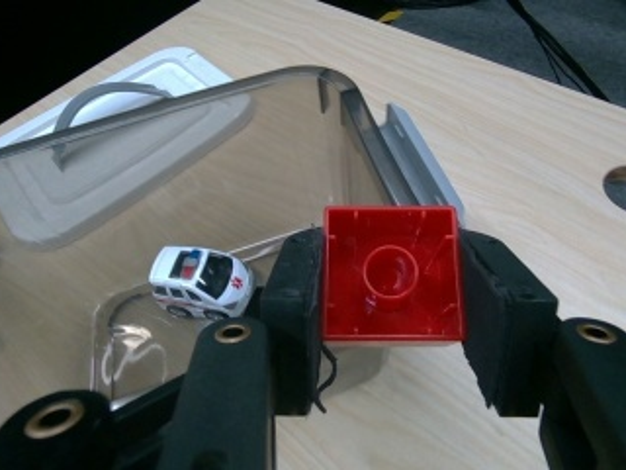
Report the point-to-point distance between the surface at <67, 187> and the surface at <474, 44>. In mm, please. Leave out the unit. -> 1498
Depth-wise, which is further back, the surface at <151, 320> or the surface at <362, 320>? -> surface at <151, 320>
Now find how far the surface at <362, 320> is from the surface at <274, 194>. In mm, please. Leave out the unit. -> 231
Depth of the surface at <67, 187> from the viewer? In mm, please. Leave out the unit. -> 265
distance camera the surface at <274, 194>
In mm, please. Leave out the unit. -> 317
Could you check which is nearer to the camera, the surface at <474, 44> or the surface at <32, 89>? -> surface at <32, 89>
